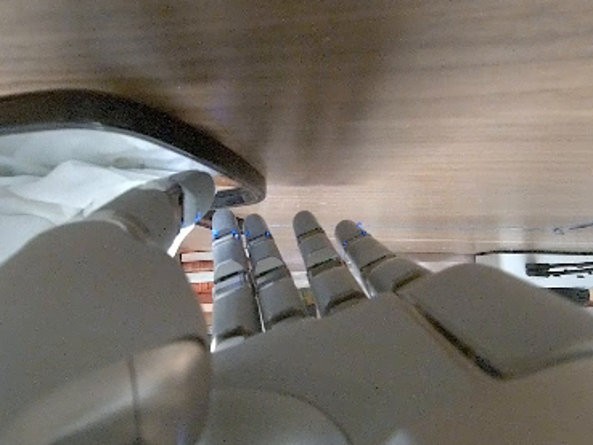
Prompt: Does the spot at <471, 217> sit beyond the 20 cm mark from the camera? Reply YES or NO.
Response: YES

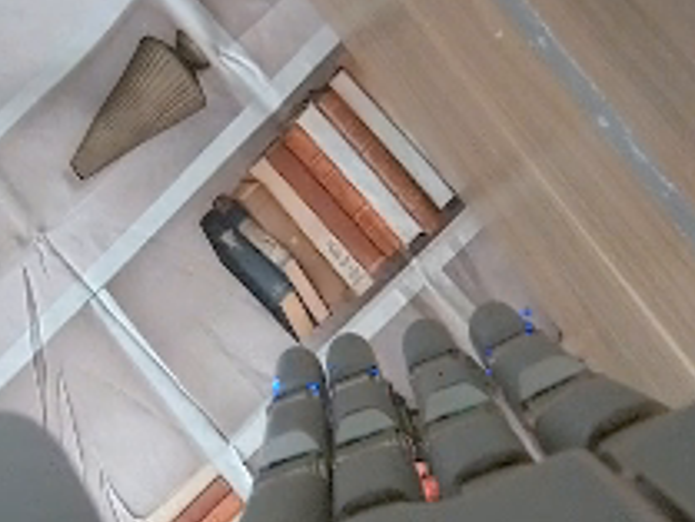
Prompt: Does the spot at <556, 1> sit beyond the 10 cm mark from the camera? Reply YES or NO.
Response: YES

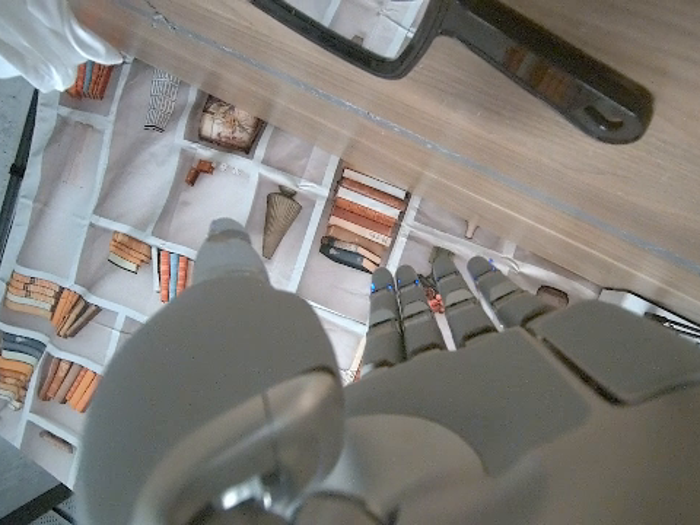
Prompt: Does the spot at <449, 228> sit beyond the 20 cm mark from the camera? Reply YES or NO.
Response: YES

